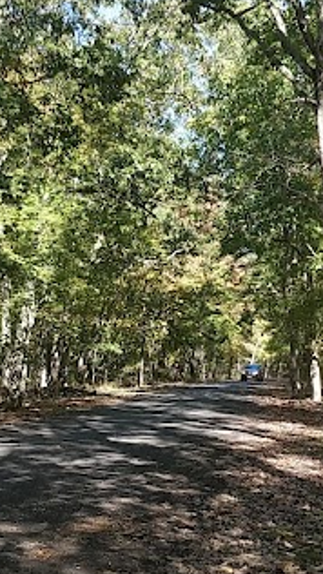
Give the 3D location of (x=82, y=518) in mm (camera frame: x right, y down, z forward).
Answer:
(-754, 2207, 7686)

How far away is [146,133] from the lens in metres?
27.5

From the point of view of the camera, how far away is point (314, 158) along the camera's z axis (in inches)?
651

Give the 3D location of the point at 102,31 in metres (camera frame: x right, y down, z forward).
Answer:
(-0.95, -4.08, 13.18)

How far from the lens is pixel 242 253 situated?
17580mm

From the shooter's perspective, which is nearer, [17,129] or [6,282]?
[17,129]

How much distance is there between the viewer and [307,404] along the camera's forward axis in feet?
86.1

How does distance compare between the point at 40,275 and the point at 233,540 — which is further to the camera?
the point at 40,275

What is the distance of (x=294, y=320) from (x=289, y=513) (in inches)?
598

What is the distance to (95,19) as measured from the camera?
47.4ft

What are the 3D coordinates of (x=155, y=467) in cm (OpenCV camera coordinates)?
(-8, 235, 1054)

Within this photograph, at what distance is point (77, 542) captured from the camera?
6.94m

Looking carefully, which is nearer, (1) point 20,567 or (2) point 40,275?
(1) point 20,567

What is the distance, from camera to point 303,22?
43.3ft

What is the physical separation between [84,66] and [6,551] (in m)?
9.05

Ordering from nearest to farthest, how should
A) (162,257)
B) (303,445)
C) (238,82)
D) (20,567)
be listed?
(20,567) < (303,445) < (238,82) < (162,257)

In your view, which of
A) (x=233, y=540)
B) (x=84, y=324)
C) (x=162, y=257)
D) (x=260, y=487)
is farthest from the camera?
(x=162, y=257)

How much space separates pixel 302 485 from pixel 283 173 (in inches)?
296

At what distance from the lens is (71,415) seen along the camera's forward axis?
18.1m

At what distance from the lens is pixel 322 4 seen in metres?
13.0

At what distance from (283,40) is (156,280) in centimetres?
2172

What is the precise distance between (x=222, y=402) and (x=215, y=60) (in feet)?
37.0

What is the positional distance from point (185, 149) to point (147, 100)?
6.93 m
